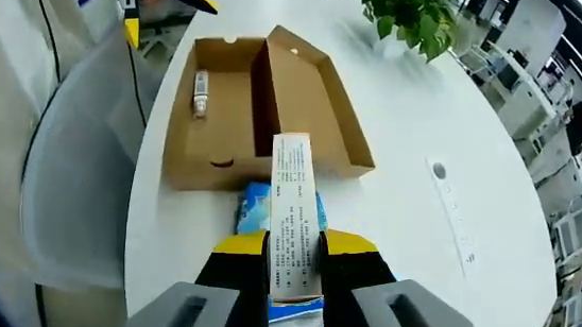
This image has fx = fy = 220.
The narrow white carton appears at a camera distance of 12 centimetres.
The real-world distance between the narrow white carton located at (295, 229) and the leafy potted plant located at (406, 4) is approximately 63 centimetres.
